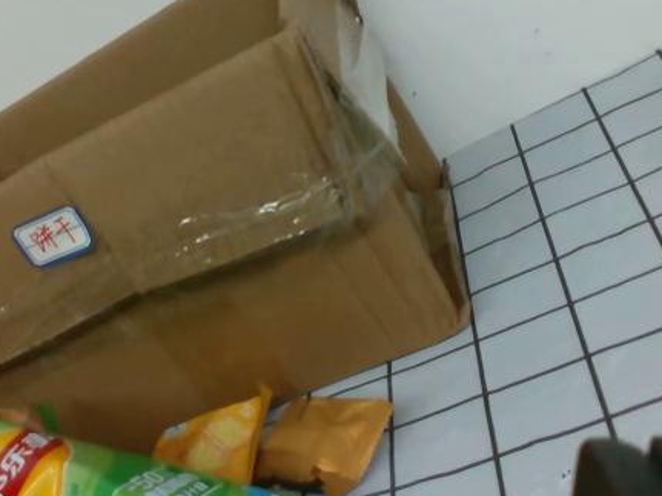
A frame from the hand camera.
Estimate the camera's range to the spot at 331,415.
(A) 243 millimeters
(B) 817 millimeters
(C) 445 millimeters
=> C
Depth reading at the spot at 171,340?
(A) 842 millimeters
(B) 271 millimeters
(C) 1485 millimeters
(D) 478 millimeters
=> D
From where the camera is, is the spot at 427,183 the more distant one compared to the spot at 585,234?
(A) No
(B) Yes
=> B
